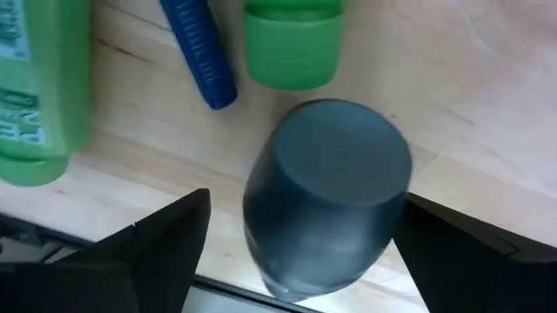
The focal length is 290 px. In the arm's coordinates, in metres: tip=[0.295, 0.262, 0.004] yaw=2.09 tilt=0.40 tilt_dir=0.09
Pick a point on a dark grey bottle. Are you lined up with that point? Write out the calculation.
Dark grey bottle: at (327, 186)
Going straight down, the gripper lands at: (304, 203)
Error right in the picture: about 0.006 m
Error up in the picture: about 0.027 m
Picture right, in the arm's axes = (cos(yaw), sin(yaw)) = (cos(2.09), sin(2.09)) = (-0.496, 0.868)
Picture up, in the arm's axes = (-sin(yaw), cos(yaw)) = (-0.868, -0.496)
Move = error right * picture right + error up * picture up = 0.006 * (-0.496, 0.868) + 0.027 * (-0.868, -0.496) = (-0.026, -0.008) m
Goal = tip + move = (0.295, 0.262) + (-0.026, -0.008) = (0.269, 0.254) m
Distance to move = sqrt((-0.026)^2 + (-0.008)^2) = 0.027 m
Lined up (within 0.02 m)? 0.027 >= 0.02, so no
